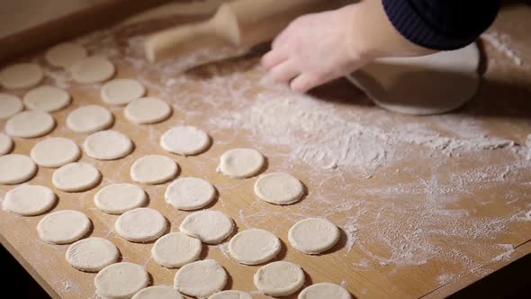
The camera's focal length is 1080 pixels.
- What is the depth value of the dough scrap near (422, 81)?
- around 4.7 feet
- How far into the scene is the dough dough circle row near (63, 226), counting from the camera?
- around 4.0 feet
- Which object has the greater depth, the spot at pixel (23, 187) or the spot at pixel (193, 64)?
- the spot at pixel (193, 64)
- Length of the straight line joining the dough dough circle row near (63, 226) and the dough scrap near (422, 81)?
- around 1.7 feet
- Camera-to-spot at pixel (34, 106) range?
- around 4.6 feet
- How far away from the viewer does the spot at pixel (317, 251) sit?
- around 3.9 feet
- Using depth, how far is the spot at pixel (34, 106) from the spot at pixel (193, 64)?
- around 0.7 feet
